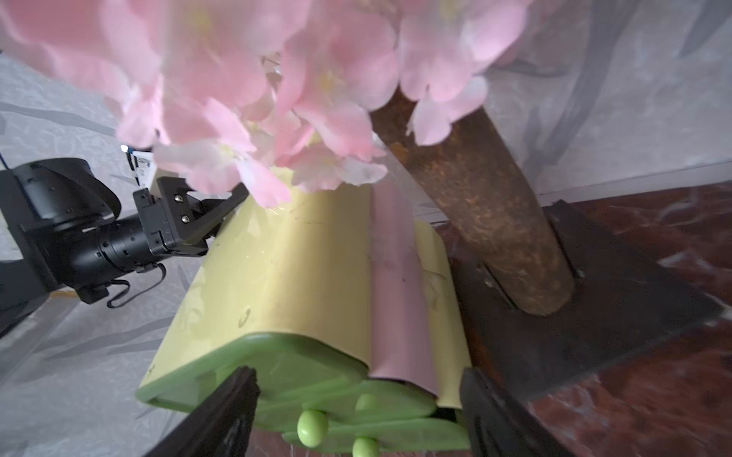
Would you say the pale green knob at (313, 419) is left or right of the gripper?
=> Left.
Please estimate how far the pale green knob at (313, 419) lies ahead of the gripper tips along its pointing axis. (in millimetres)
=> 52 mm.
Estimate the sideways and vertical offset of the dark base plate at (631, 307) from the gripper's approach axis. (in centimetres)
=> Right by 20.7 cm and down by 4.8 cm.
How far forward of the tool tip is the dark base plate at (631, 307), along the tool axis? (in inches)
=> 3.5 in.
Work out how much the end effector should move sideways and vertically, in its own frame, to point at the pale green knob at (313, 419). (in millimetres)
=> Left by 34 mm and down by 120 mm.
